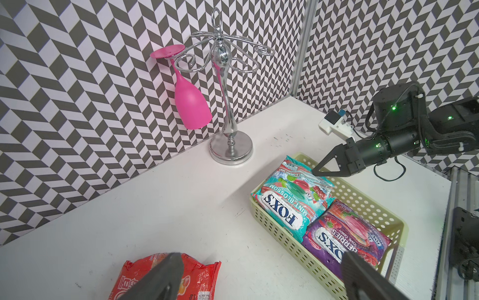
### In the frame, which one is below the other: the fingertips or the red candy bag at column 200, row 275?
the red candy bag at column 200, row 275

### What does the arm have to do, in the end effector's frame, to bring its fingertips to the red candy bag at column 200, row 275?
3.8 inches left, 8.8 inches down, 4.8 inches forward

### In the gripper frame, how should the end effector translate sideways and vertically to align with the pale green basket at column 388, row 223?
12.2 inches right, 8.1 inches down

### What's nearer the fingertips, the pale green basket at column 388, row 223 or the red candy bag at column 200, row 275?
the red candy bag

